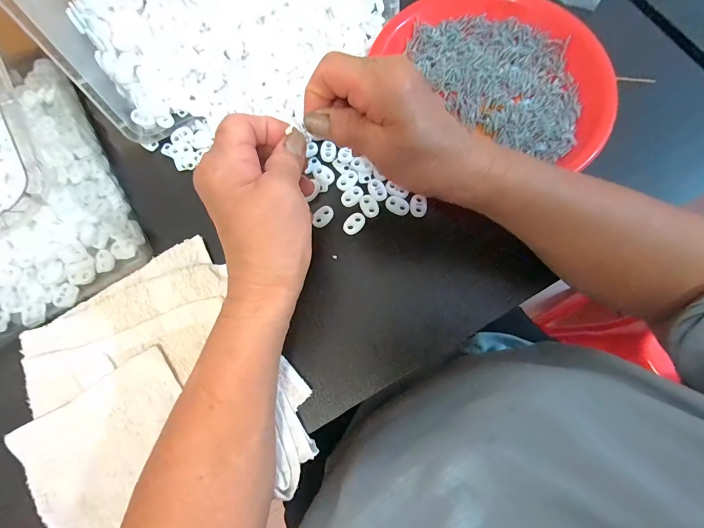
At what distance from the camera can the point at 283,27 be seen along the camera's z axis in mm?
329

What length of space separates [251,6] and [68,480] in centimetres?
42.5

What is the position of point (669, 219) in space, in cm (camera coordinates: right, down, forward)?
(22.5, -3.2, 24.0)

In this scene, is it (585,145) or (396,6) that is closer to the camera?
(585,145)

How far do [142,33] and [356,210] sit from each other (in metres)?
0.255

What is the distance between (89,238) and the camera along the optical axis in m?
0.314

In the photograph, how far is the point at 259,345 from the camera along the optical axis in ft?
0.662

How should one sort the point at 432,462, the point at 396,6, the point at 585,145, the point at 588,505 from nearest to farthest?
the point at 588,505 → the point at 432,462 → the point at 585,145 → the point at 396,6

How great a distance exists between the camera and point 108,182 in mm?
325

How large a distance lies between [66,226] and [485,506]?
40.4 cm

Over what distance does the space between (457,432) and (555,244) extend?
0.156 meters

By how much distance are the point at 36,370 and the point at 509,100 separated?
480 millimetres

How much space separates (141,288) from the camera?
28.9 cm

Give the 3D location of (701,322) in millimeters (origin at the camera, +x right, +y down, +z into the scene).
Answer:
(229, 38, 223)

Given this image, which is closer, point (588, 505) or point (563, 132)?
point (588, 505)

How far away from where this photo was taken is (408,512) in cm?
21.0

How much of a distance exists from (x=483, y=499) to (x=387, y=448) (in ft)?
0.331

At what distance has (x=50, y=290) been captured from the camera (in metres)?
0.300

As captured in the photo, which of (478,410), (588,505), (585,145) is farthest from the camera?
(585,145)

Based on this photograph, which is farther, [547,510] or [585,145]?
[585,145]

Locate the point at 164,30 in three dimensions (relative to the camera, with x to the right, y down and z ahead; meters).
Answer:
(-0.174, -0.216, 0.314)

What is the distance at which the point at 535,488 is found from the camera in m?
0.186

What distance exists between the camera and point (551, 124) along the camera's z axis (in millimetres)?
325
